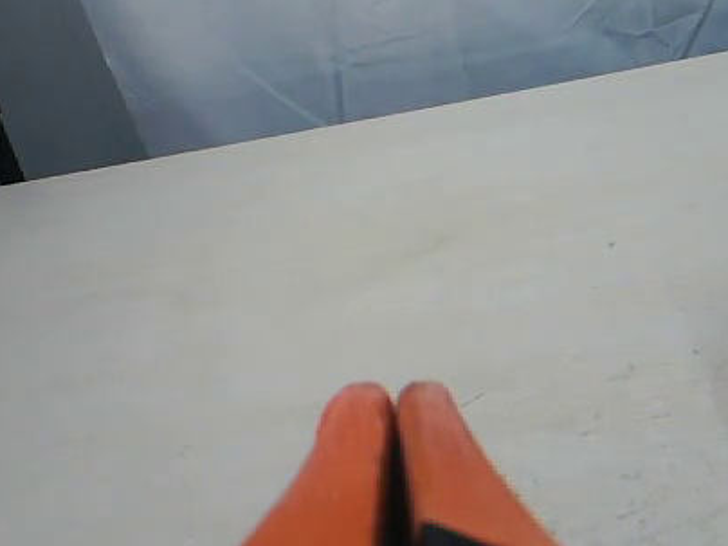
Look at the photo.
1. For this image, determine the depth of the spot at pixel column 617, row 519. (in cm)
Approximately 34.2 cm.
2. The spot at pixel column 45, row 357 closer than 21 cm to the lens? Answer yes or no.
No.
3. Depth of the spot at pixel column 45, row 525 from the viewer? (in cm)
Approximately 40.9 cm.
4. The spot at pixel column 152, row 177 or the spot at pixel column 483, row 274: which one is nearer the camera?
The spot at pixel column 483, row 274.
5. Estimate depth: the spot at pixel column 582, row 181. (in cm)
Approximately 55.4 cm.
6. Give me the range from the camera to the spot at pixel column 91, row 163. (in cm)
Approximately 84.5 cm.
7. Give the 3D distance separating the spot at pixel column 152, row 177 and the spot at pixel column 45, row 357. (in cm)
Approximately 22.0 cm.
